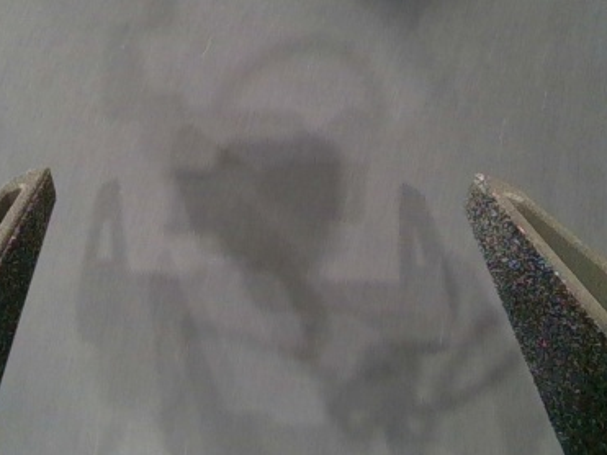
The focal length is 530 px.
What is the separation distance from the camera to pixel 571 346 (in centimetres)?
9.5

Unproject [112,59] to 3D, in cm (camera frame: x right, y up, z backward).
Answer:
(-6.7, 5.9, -17.5)

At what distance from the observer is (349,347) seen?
0.201 m

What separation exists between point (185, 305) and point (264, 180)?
53 mm

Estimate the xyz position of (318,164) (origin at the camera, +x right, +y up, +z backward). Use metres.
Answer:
(0.004, 0.022, -0.191)

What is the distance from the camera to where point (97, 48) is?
0.568 ft

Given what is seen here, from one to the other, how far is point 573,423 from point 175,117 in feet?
0.463

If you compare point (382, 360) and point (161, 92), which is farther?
point (382, 360)

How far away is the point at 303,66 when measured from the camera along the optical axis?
0.185 meters

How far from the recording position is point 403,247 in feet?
0.654

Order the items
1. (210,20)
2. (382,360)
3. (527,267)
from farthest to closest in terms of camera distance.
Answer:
(382,360) → (210,20) → (527,267)

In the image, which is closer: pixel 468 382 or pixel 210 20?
pixel 210 20

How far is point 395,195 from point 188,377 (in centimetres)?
10.0

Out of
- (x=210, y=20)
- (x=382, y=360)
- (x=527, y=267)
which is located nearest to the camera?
(x=527, y=267)

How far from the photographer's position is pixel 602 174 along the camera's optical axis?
207mm

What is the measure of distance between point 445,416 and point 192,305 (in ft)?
0.337

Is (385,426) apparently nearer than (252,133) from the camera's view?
No

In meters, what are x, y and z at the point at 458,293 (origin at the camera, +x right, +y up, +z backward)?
(0.055, -0.024, -0.205)

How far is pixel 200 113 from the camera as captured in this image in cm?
18.2

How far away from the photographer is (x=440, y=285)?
20.3 cm

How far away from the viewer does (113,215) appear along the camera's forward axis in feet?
0.597

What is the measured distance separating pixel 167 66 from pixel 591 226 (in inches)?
6.37

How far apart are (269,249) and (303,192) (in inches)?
0.94
